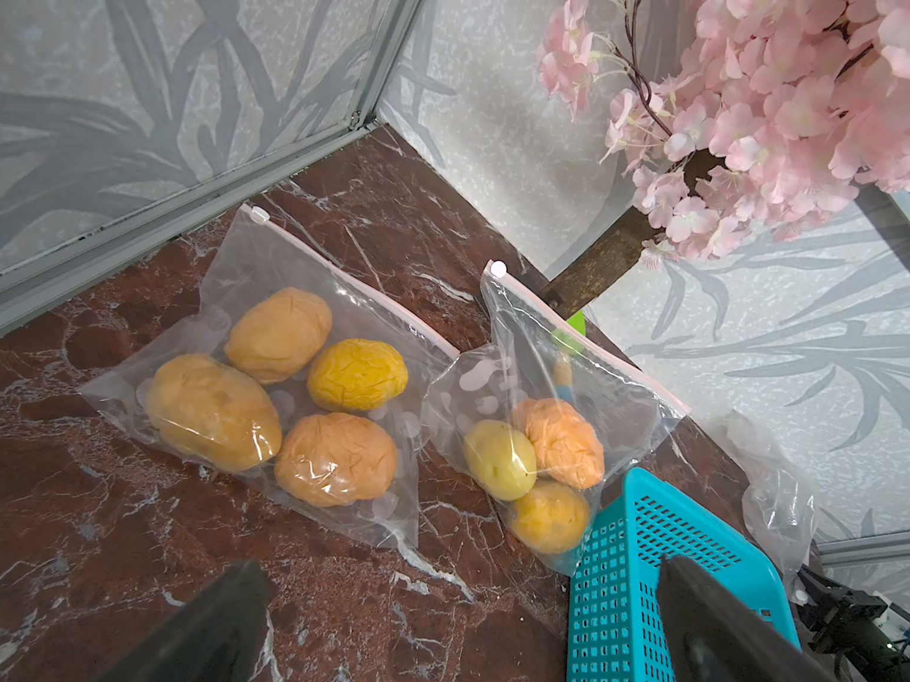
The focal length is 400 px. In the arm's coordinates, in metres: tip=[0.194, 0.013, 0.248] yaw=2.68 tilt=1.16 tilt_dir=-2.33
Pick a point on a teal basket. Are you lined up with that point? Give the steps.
Teal basket: at (619, 668)
Going straight down, the gripper lands at: (254, 623)
Offset right in the image ≈ 0.255 m
Offset up in the image ≈ -0.026 m
Image right, in the arm's axes = (cos(yaw), sin(yaw)) = (cos(2.68), sin(2.68)) = (-0.895, 0.445)
Image up, in the arm's axes = (-sin(yaw), cos(yaw)) = (-0.445, -0.895)
Move = offset right * image right + offset up * image up = 0.255 * (-0.895, 0.445) + (-0.026) * (-0.445, -0.895) = (-0.217, 0.137) m
Goal = tip + move = (0.194, 0.013) + (-0.217, 0.137) = (-0.023, 0.150) m
Length of the move = sqrt((-0.217)^2 + 0.137^2) = 0.257 m
Lined up (within 0.02 m)? 0.257 >= 0.02, so no
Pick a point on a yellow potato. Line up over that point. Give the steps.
Yellow potato: at (496, 448)
Going straight down, the gripper lands at: (254, 623)
Offset right in the image ≈ 0.153 m
Offset up in the image ≈ 0.122 m
Image right, in the arm's axes = (cos(yaw), sin(yaw)) = (cos(2.68), sin(2.68)) = (-0.895, 0.445)
Image up, in the arm's axes = (-sin(yaw), cos(yaw)) = (-0.445, -0.895)
Move = offset right * image right + offset up * image up = 0.153 * (-0.895, 0.445) + 0.122 * (-0.445, -0.895) = (-0.191, -0.041) m
Goal = tip + move = (0.194, 0.013) + (-0.191, -0.041) = (0.003, -0.028) m
Length of the move = sqrt((-0.191)^2 + (-0.041)^2) = 0.195 m
Lined up before moving (within 0.02 m)? 0.195 >= 0.02, so no
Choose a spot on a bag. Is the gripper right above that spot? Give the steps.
Bag: at (544, 416)
Going straight down, the gripper lands at: (254, 623)
Offset right in the image ≈ 0.193 m
Offset up in the image ≈ 0.153 m
Image right, in the arm's axes = (cos(yaw), sin(yaw)) = (cos(2.68), sin(2.68)) = (-0.895, 0.445)
Image up, in the arm's axes = (-sin(yaw), cos(yaw)) = (-0.445, -0.895)
Move = offset right * image right + offset up * image up = 0.193 * (-0.895, 0.445) + 0.153 * (-0.445, -0.895) = (-0.241, -0.051) m
Goal = tip + move = (0.194, 0.013) + (-0.241, -0.051) = (-0.047, -0.038) m
Length of the move = sqrt((-0.241)^2 + (-0.051)^2) = 0.246 m
Lined up (within 0.02 m)? 0.246 >= 0.02, so no
